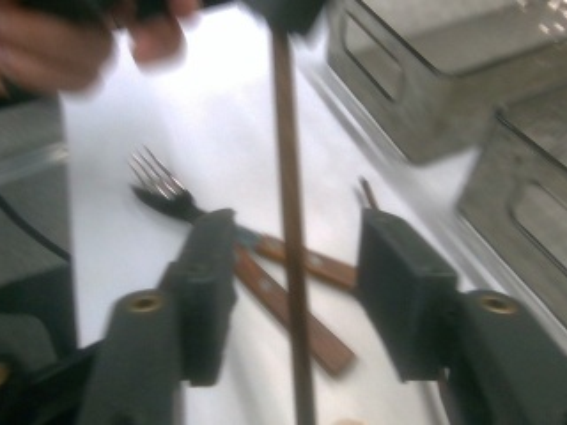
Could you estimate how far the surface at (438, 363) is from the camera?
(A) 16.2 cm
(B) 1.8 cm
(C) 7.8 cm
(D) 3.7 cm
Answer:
C
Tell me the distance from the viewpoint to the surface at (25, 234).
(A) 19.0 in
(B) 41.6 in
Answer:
B
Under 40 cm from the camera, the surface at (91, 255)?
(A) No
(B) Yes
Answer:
B
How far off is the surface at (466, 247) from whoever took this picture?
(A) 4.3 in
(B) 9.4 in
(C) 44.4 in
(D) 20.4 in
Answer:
B
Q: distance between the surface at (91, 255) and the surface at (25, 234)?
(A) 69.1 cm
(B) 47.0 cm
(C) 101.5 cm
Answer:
C
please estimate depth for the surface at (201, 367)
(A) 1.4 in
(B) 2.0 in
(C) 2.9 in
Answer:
C
